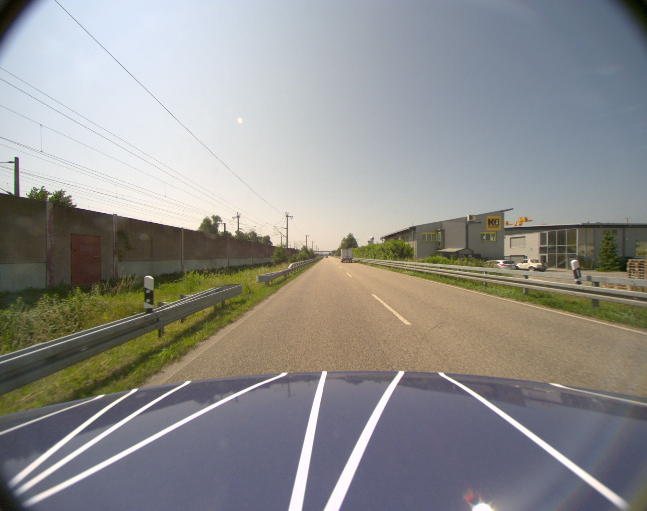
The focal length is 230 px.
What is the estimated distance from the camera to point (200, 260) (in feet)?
59.0

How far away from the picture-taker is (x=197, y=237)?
57.6 ft

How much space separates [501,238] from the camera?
31995 millimetres

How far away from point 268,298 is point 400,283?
7272mm

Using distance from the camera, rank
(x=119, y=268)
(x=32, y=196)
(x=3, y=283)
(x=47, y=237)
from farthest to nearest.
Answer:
(x=32, y=196)
(x=119, y=268)
(x=47, y=237)
(x=3, y=283)

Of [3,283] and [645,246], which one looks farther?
[645,246]

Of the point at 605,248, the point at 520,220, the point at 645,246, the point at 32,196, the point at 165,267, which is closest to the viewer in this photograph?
the point at 165,267

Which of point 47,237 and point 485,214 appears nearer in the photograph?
point 47,237

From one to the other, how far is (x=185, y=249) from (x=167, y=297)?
7.96 m

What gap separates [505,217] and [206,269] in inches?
1497

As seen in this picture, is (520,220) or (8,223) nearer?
(8,223)

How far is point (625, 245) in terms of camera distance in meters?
32.4

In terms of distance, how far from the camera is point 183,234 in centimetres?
1580

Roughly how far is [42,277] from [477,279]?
16.8 meters

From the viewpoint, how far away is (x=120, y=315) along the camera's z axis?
617 centimetres

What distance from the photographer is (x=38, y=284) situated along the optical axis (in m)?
7.93

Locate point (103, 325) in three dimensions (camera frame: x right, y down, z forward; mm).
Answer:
(-5229, 1587, 5376)

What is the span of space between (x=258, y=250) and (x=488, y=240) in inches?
1288

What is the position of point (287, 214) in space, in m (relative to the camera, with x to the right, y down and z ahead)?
(-9.36, -10.99, 56.98)

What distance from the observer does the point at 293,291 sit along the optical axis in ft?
36.3

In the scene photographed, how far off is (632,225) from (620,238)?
9.06 feet

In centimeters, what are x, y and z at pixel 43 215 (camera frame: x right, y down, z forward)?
(-995, -151, 803)

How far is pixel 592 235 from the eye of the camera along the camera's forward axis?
3227cm
